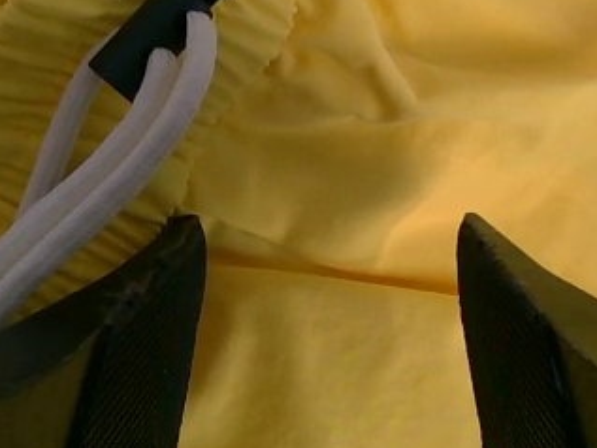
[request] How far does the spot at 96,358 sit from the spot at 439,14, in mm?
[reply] about 115 mm
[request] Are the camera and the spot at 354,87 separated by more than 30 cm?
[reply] no
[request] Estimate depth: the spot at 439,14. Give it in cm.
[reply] about 17 cm
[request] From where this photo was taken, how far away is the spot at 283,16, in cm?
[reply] about 14 cm
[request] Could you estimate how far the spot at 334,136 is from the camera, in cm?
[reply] about 16 cm
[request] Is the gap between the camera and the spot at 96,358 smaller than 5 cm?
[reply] no
